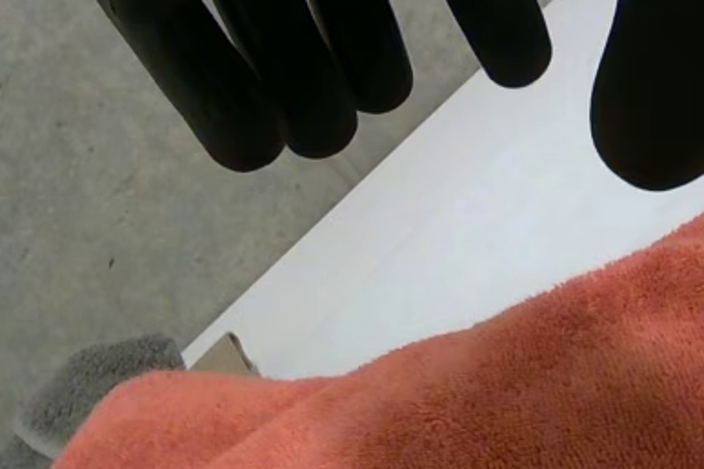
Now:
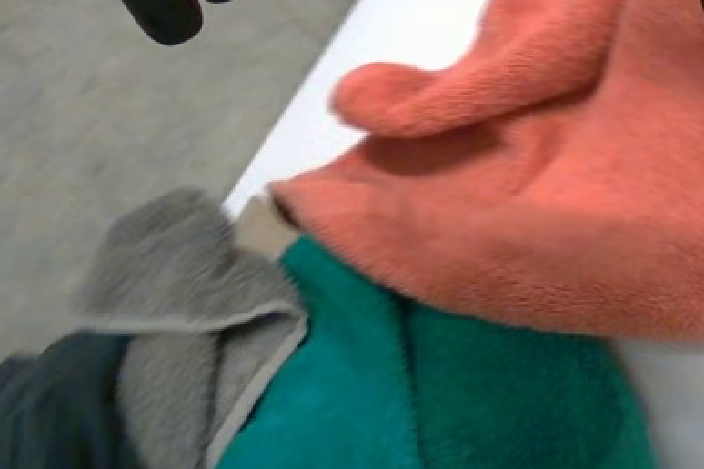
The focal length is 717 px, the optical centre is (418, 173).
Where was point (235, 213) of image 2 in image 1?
[224, 331]
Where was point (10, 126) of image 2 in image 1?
[43, 210]
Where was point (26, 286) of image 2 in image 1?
[18, 356]
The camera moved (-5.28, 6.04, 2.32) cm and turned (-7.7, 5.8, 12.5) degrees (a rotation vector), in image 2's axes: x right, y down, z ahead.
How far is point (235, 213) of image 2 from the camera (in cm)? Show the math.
In image 1: (224, 331)
Lens distortion: small
Corrected for the turn = (224, 331) rotated by (7.7, -5.8, -12.5) degrees = (179, 282)
Parallax in y = 282 - 213 = 69 px
Pixels from centre = 282 - 173 = 109 px
Depth = (focal length · move down - pixels from centre · move ahead) / parallax = (717 · 6.04 - 109 · 2.32) / 69 = (4330.68 - 252.88) / 69 = 4077.8 / 69 = 59.1 cm
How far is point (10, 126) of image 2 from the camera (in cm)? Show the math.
In image 1: (43, 210)
Lens distortion: small
Corrected for the turn = (43, 210) rotated by (7.7, -5.8, -12.5) degrees = (-44, 207)
Parallax in y = 207 - 126 = 81 px
Pixels from centre = 207 - 173 = 34 px
Depth = (focal length · move down - pixels from centre · move ahead) / parallax = (717 · 6.04 - 34 · 2.32) / 81 = (4330.68 - 78.88) / 81 = 4251.8 / 81 = 52.5 cm
